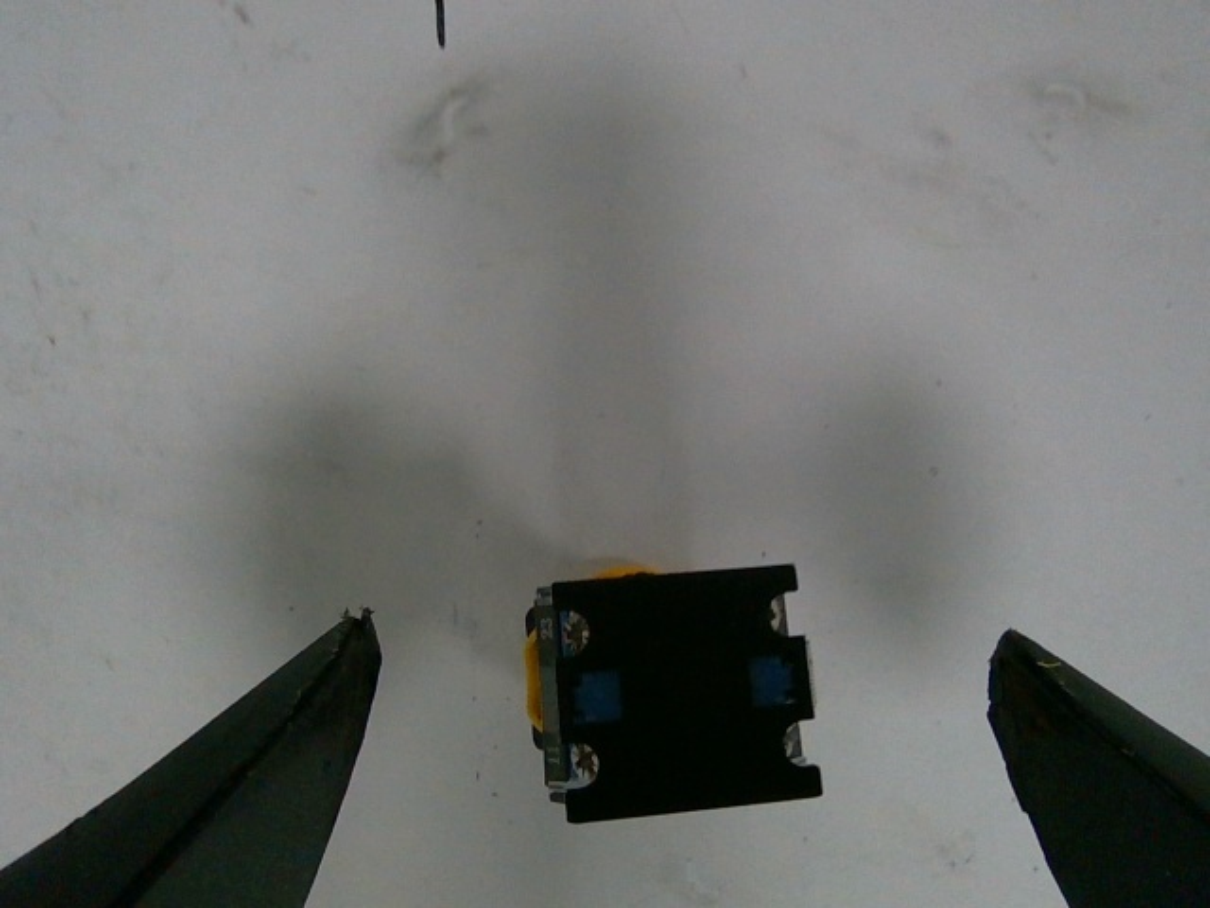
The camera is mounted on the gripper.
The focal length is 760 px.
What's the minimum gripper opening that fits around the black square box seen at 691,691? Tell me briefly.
35 millimetres, roughly.
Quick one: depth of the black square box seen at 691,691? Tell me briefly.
Somewhere near 96 millimetres.
